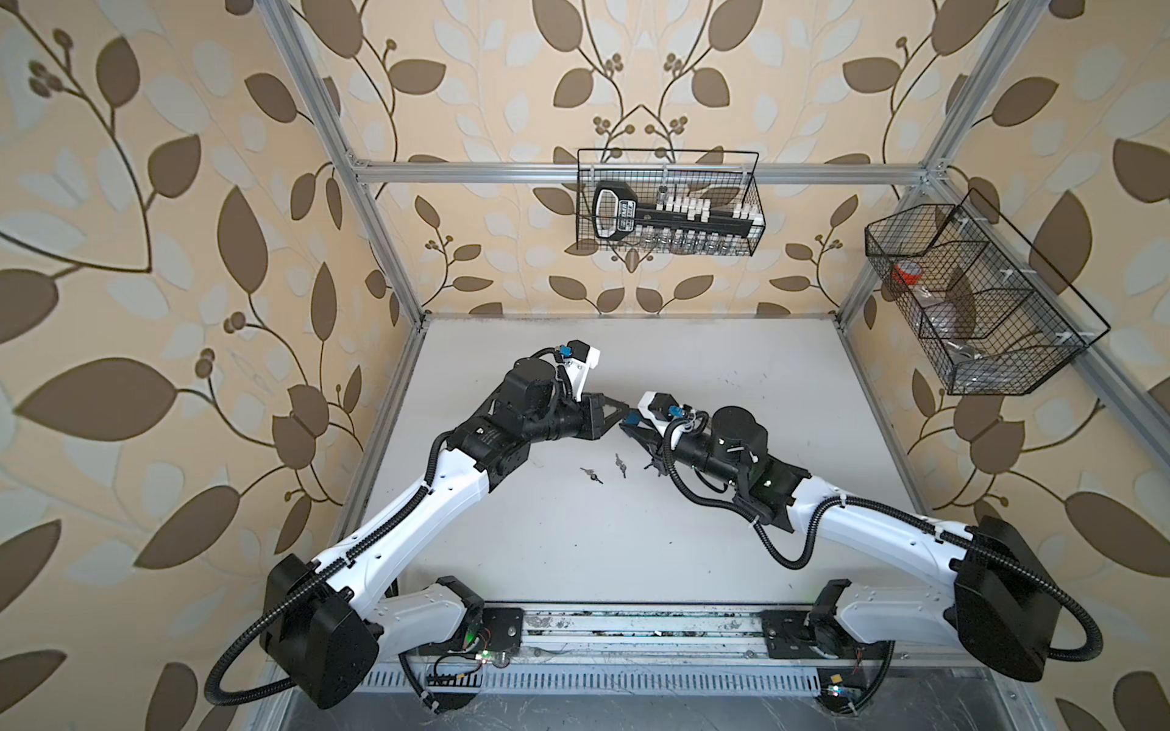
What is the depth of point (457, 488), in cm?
49.8
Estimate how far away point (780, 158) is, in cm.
92.3
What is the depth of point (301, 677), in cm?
40.9
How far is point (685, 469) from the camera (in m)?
0.95
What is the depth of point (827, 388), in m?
1.08
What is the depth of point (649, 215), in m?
0.86
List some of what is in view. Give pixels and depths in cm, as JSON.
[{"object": "aluminium base rail", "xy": [705, 649], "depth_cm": 74.2}, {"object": "aluminium frame profile", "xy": [359, 176], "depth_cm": 93.9}, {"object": "red capped clear bottle", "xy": [908, 273], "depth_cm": 89.4}]
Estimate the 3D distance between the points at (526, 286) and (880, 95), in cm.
85.8
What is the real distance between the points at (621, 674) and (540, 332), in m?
0.78
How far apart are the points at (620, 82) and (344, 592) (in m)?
0.88
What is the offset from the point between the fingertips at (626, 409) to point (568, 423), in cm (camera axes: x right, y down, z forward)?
-8.7, 1.0, -9.2
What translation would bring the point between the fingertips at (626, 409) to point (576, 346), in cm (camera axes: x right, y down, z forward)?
-7.8, -9.9, -5.5
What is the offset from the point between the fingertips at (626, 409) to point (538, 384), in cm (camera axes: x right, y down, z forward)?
-12.1, -4.8, -16.0
